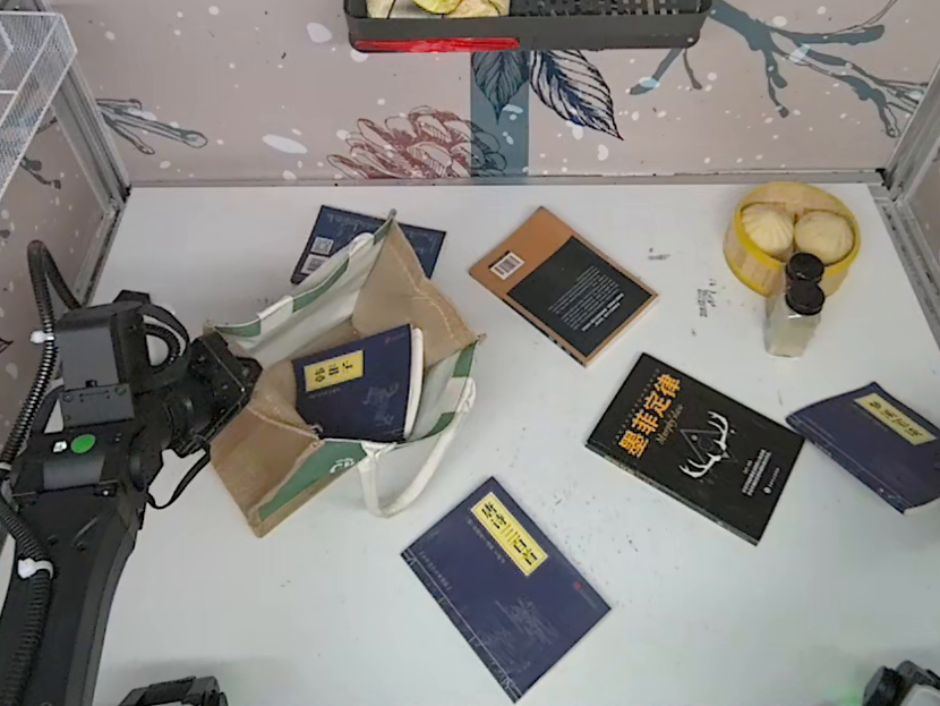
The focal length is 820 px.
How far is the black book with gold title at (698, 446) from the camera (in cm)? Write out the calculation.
Endpoints: (611, 400), (785, 491)
Actual span ≈ 21.1 cm
Span in the image = √((785 - 611)² + (491 - 400)²) = 196 px
Depth = focal length × actual span / span in the image = 820 × 21.1 / 196 = 88.3 cm
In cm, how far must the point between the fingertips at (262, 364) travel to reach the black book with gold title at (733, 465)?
53.0
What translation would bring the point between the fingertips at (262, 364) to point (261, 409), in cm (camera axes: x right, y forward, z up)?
1.1, -4.8, -3.5
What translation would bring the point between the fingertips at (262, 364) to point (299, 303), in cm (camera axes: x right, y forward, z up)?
3.6, 0.5, 6.0
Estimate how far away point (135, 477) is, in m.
0.558
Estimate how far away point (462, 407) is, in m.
0.822
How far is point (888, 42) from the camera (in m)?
1.091
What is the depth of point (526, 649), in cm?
81.1
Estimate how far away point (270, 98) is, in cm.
116.2
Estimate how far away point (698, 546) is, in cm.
88.8
